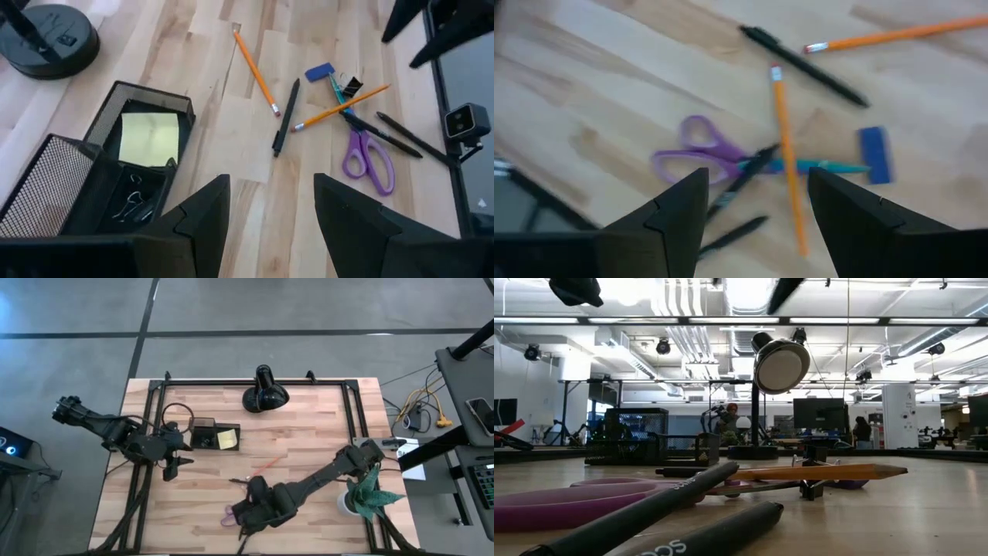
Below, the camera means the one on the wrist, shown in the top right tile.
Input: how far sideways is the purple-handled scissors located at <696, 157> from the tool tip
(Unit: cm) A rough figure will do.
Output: Left: 6 centimeters.
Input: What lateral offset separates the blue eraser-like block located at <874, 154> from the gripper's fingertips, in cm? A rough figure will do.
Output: Right: 11 centimeters.
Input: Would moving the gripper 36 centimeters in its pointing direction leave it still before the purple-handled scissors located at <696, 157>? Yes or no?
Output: No.
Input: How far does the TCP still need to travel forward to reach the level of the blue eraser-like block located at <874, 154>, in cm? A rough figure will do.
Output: 10 centimeters.
